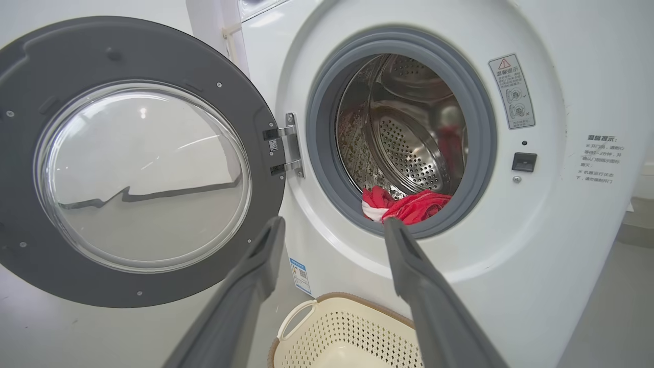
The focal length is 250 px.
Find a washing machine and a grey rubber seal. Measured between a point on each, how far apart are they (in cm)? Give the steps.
Washing machine: at (471, 100), depth ~ 30.1 cm
Grey rubber seal: at (85, 52), depth ~ 31.7 cm
Gap in the image plane ~ 50.1 cm
Depth gap = 31.7 - 30.1 = 1.6 cm
Straight-line distance = sqrt(gap in the image plane**2 + depth gap**2) = sqrt(50.1**2 + 1.6**2) = 50.1 cm
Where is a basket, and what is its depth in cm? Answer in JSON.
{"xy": [350, 334], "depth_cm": 59.6}
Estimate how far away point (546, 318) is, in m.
0.32
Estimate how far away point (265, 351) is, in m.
0.62
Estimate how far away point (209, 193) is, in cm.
45.6
